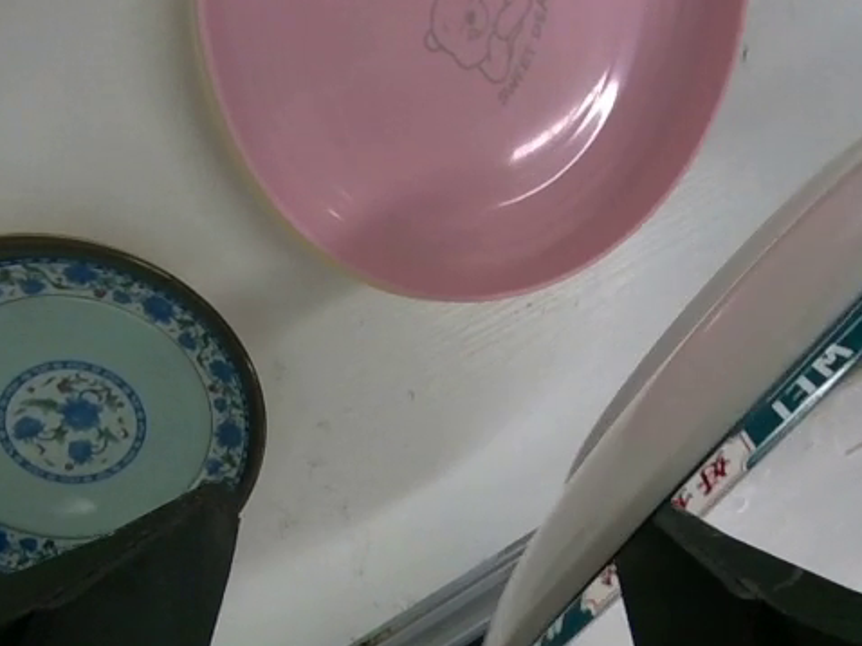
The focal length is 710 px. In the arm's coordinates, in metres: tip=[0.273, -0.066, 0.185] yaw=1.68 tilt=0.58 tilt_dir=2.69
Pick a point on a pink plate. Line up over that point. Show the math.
Pink plate: at (570, 123)
Going straight down, the gripper lands at: (297, 309)
Error right in the picture ≈ 0.118 m
Error up in the picture ≈ 0.072 m
Picture right, in the arm's axes = (cos(yaw), sin(yaw)) = (cos(1.68), sin(1.68)) = (-0.109, 0.994)
Picture up, in the arm's axes = (-sin(yaw), cos(yaw)) = (-0.994, -0.109)
Move = error right * picture right + error up * picture up = 0.118 * (-0.109, 0.994) + 0.072 * (-0.994, -0.109) = (-0.084, 0.109) m
Goal = tip + move = (0.273, -0.066) + (-0.084, 0.109) = (0.189, 0.043) m
Distance to move = sqrt((-0.084)^2 + 0.109^2) = 0.138 m
Already lined up (within 0.02 m)? 0.138 >= 0.02, so no
